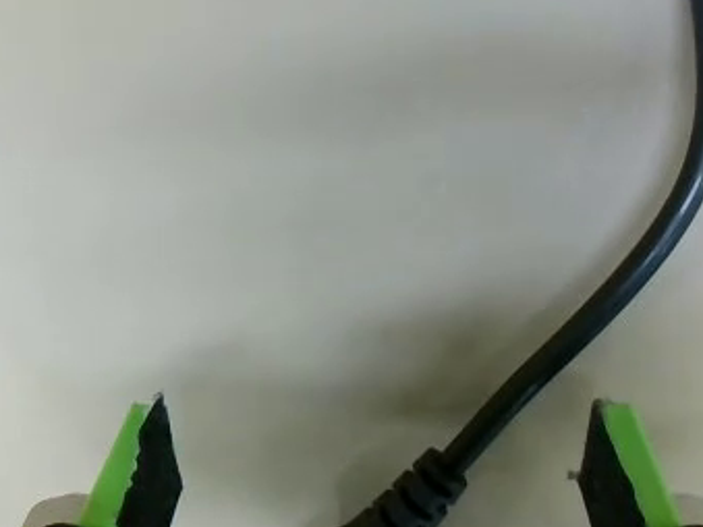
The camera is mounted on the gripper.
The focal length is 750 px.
**How far would I have to move to get from the desk at pixel [57, 113] to the point at [540, 241] in a straight line?**
roughly 12.3 centimeters

**I'd like the distance from the camera to the desk at pixel [57, 113].**
The depth is 17.9 centimeters.

**What's the depth of the point at [494, 125] in this frame?**
Depth: 15.4 centimeters.

